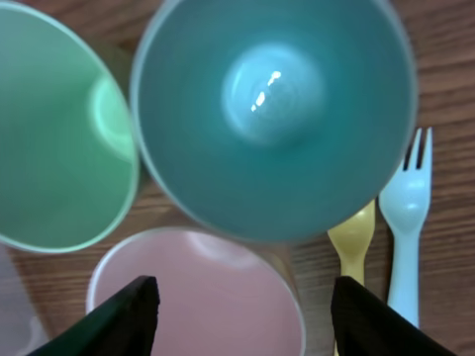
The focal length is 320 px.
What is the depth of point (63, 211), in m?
0.123
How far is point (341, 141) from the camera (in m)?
0.127
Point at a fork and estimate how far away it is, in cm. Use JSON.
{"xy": [406, 193], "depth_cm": 16.5}
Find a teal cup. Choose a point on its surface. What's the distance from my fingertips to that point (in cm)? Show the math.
Where the fingertips would meet: at (238, 294), depth ≈ 9.5 cm
Teal cup: at (274, 92), depth ≈ 15.6 cm
Ahead = object depth − fingertip depth = 15.6 − 9.5 = 6.1 cm
Right of the fingertips ≈ 1.7 cm
Down from the fingertips ≈ -7.6 cm
Straight-line distance = √(ahead² + right² + down²) = √(6.1² + 1.7² + (-7.6)²) = 9.9 cm
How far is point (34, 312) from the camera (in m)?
0.227
